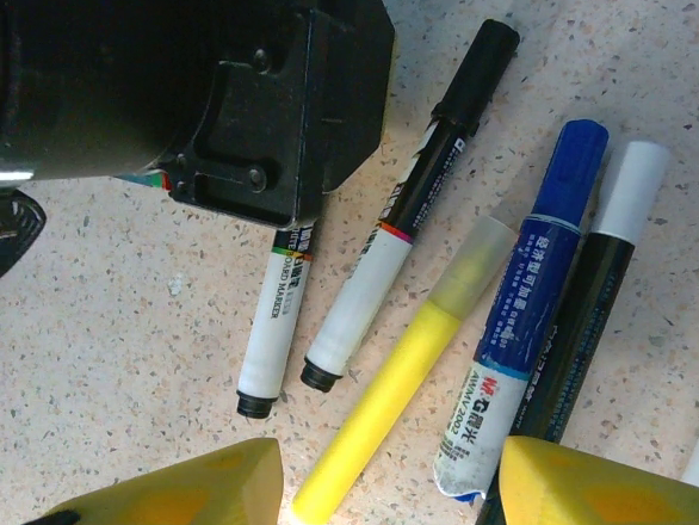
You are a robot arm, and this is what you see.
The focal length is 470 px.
For alignment with the black marker at pixel (x=632, y=180), the direction of travel is right.
For a straight-on approach to the yellow pen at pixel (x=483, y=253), shift the end effector 3.2 cm to the right and 1.2 cm up.
Projected onto the approach axis, the distance from the fingertips to the black marker at pixel (x=632, y=180) comes to 7.5 cm.
The gripper's remaining advance to be level with the yellow pen is 8.0 cm.
